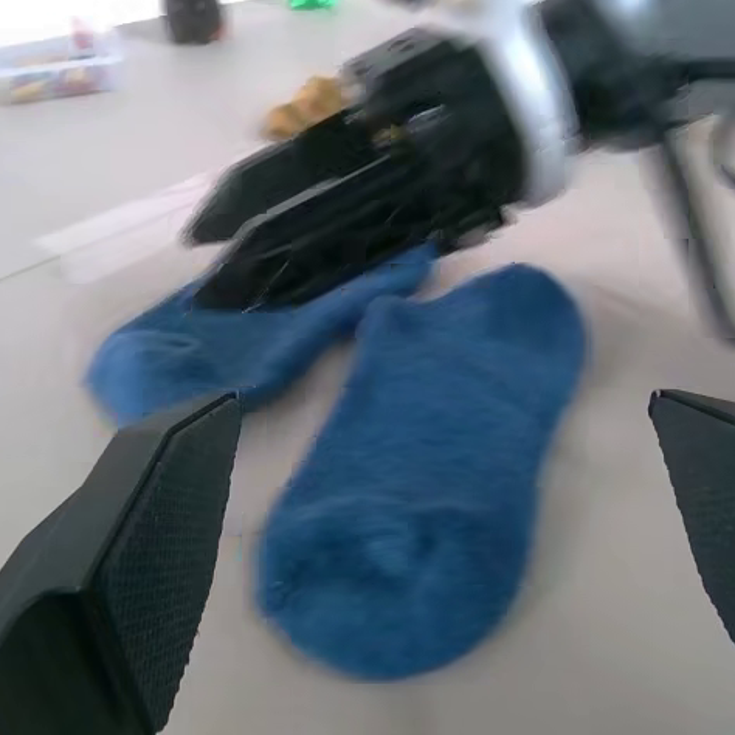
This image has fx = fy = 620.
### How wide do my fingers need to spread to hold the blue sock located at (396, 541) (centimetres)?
About 7 centimetres

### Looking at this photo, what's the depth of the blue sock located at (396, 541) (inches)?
About 7 inches

